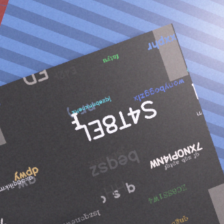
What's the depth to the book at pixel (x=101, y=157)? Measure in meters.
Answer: ~0.205 m
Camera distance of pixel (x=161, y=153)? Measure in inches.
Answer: ~8.2 in
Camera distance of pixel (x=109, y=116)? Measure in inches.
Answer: ~8.0 in
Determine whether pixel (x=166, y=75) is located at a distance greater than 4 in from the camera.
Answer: Yes
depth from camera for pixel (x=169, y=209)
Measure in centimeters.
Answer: ~21.2 cm
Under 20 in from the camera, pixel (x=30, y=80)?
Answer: Yes
